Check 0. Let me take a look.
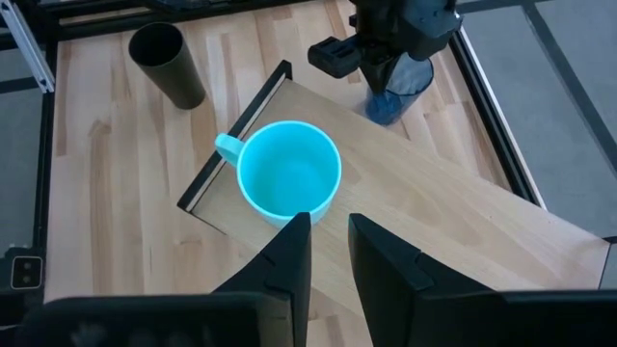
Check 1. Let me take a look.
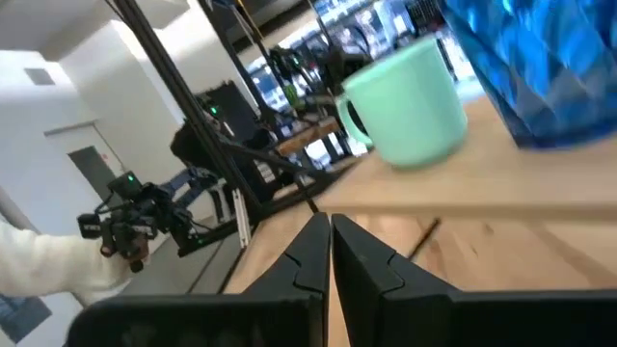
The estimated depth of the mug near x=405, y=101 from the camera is 24 cm.
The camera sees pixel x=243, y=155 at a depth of 80 cm.
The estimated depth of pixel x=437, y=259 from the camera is 38 cm.
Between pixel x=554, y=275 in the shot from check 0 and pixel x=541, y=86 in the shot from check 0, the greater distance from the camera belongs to pixel x=541, y=86 in the shot from check 0.
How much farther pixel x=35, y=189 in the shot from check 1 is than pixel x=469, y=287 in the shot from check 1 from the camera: 303 cm.
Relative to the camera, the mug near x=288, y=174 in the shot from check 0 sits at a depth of 34 cm.
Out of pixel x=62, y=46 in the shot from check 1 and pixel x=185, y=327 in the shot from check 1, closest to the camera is pixel x=185, y=327 in the shot from check 1.
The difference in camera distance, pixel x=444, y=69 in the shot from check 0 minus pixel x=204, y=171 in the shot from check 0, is 26 cm.
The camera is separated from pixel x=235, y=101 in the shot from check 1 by 289 cm.
